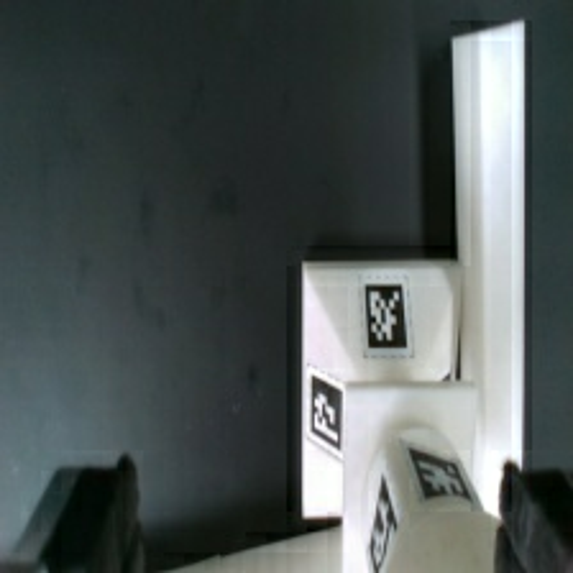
Does the camera see the surface at x=497, y=162 at a greater distance than the surface at x=290, y=177? Format: JSON Answer: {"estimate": false}
Is the surface at x=282, y=295 nearer than 40 centimeters to the camera or not? Format: JSON Answer: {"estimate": true}
Depth reading at the surface at x=356, y=528 in centimeters? Format: JSON Answer: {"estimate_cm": 18.2}
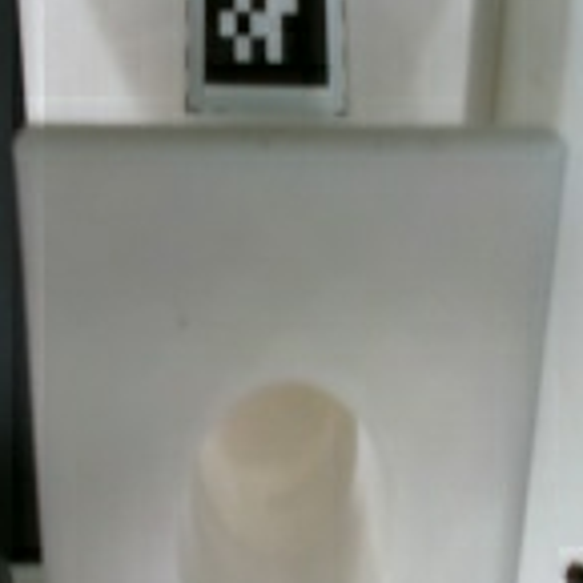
Does the camera see the surface at x=544, y=508 at a greater distance than the surface at x=30, y=528? Format: JSON Answer: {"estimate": false}
Is the surface at x=512, y=74 nearer than 5 centimeters to the camera or not? Format: JSON Answer: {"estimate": false}
Depth reading at the surface at x=548, y=468 in centimeters? Format: JSON Answer: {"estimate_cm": 11.5}
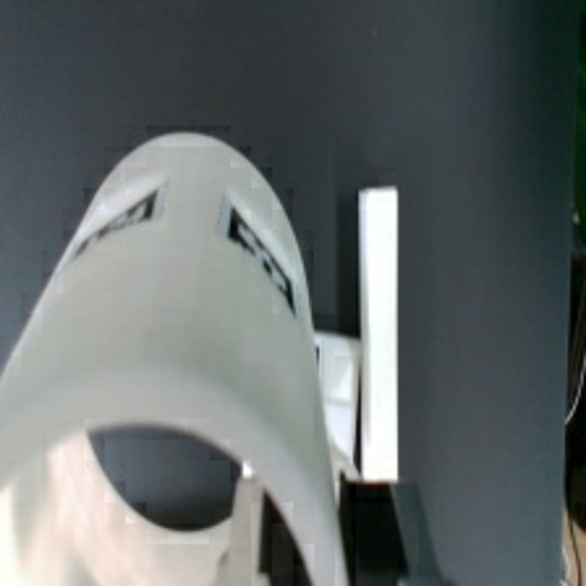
Is the surface at x=482, y=257 nearer than 60 centimeters to the camera or not? Format: JSON Answer: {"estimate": true}
Depth reading at the surface at x=558, y=58 in centimeters? Format: JSON Answer: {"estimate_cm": 32.0}
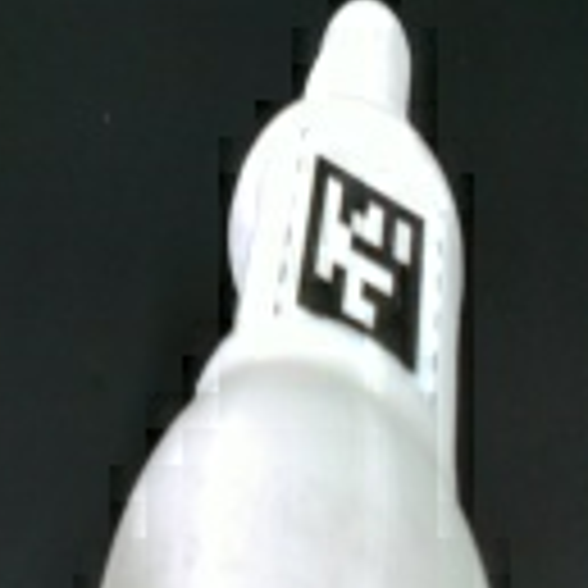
Is the surface at x=161, y=485 nearer than 20 centimeters to the camera or not? Format: JSON Answer: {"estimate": true}
Depth reading at the surface at x=371, y=348 in centimeters? Format: JSON Answer: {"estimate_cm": 11.1}
